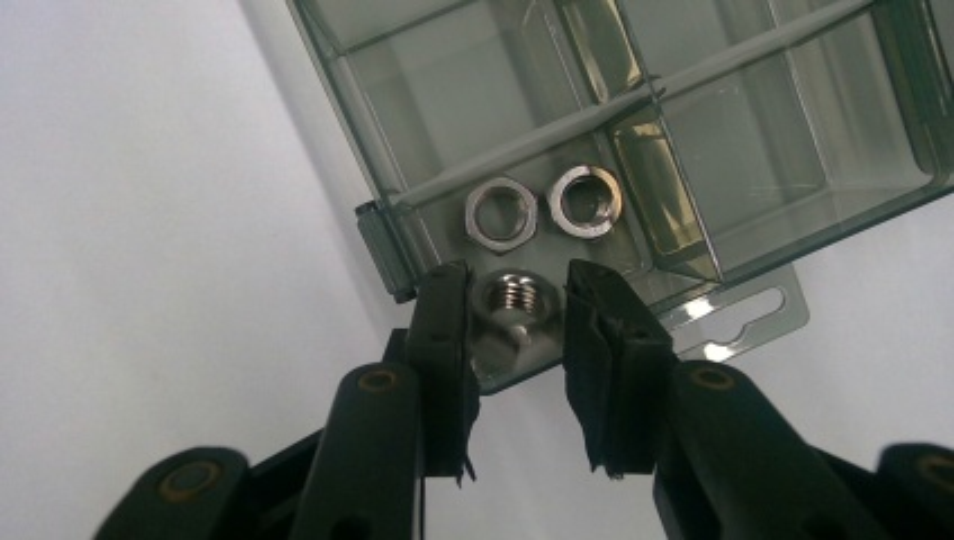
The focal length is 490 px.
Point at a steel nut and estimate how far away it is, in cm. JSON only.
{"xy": [502, 187], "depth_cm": 13.6}
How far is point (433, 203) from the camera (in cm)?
14.6
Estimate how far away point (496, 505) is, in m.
0.159
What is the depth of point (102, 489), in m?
0.150
